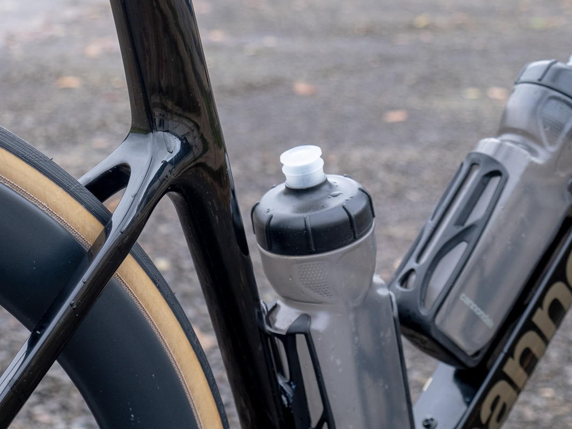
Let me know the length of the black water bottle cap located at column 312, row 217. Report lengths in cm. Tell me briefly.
Around 7.8 centimeters long.
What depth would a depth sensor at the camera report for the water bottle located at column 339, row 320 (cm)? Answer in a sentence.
It's about 78.7 centimeters away.
